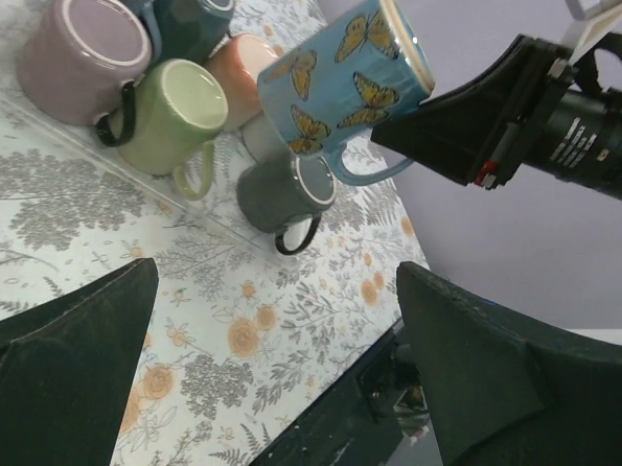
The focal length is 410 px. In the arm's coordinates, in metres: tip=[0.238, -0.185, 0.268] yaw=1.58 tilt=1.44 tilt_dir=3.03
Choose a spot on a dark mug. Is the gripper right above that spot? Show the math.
Dark mug: at (289, 189)
Going straight down, the gripper lands at: (44, 358)
Gap right in the picture ≈ 0.174 m
Gap up in the picture ≈ 0.192 m
Picture right, in the arm's axes = (cos(yaw), sin(yaw)) = (cos(1.58), sin(1.58)) = (-0.009, 1.000)
Picture up, in the arm's axes = (-sin(yaw), cos(yaw)) = (-1.000, -0.009)
Move = gap right × picture right + gap up × picture up = 0.174 × (-0.009, 1.000) + 0.192 × (-1.000, -0.009) = (-0.194, 0.172) m
Target = tip + move = (0.238, -0.185) + (-0.194, 0.172) = (0.044, -0.013) m
Distance to move = √((-0.194)² + 0.172²) = 0.259 m
Lined up (within 0.02 m)? 0.259 ≥ 0.02, so no
